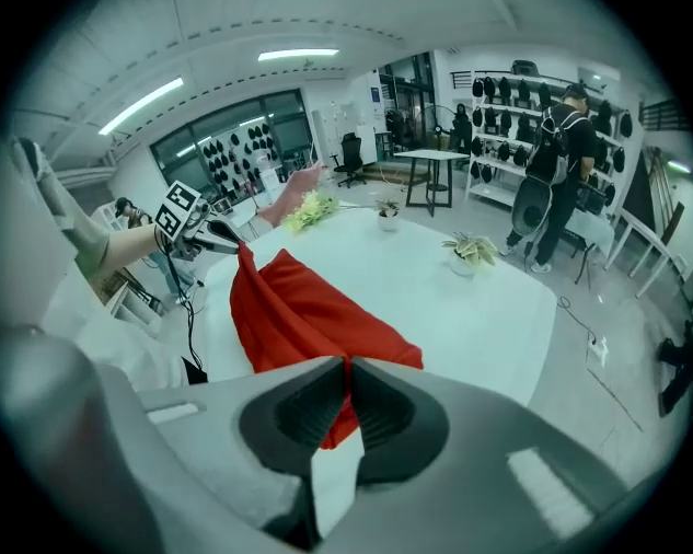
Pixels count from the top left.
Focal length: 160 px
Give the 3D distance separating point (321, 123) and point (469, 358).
Approximately 15.1 feet.

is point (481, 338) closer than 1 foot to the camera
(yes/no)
Yes.

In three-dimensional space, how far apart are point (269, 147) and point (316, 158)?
Approximately 4.2 feet.

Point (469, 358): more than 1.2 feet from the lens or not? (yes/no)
No.

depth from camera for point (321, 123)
Approximately 9.6 feet.

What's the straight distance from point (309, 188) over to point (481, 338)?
Approximately 5.8 feet.

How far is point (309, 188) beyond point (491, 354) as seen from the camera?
Approximately 4.4 feet.

